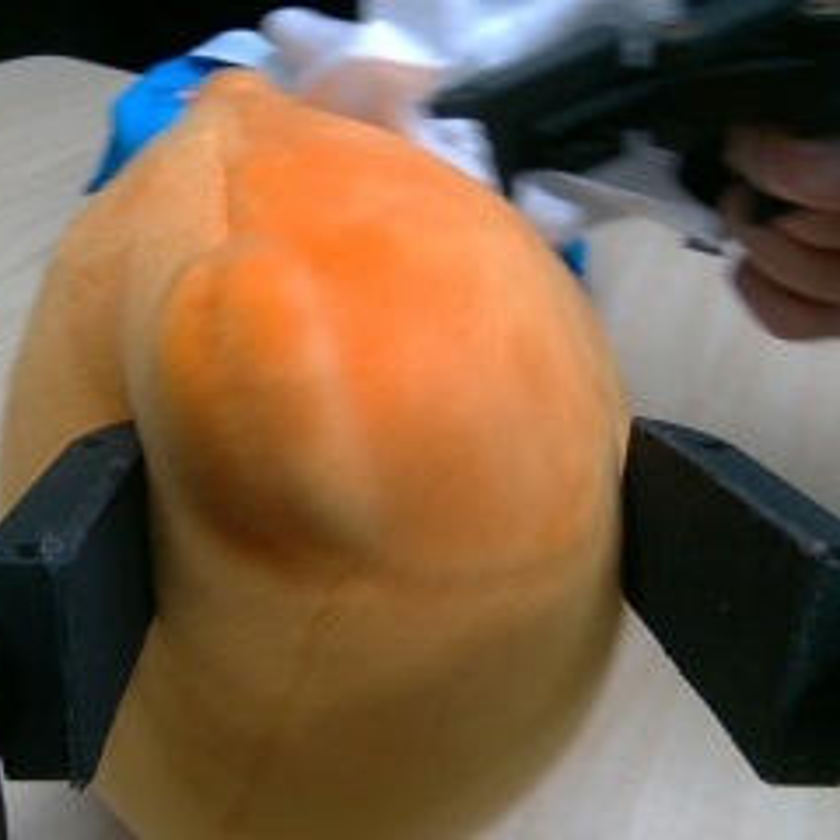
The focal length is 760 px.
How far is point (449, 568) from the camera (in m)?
0.08
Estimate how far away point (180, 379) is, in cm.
7.7
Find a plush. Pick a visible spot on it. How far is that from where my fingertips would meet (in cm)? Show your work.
Where the fingertips would meet: pixel (390, 471), depth ≈ 11.4 cm
Plush: pixel (313, 306), depth ≈ 7.7 cm
Forward = object depth - fingertip depth = 7.7 - 11.4 = -3.7 cm
Right of the fingertips ≈ -1.1 cm
Down from the fingertips ≈ -1.9 cm
Total distance = √(forward² + right² + down²) = √((-3.7)² + (-1.1)² + (-1.9)²) = 4.3 cm
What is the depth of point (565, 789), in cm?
17.1
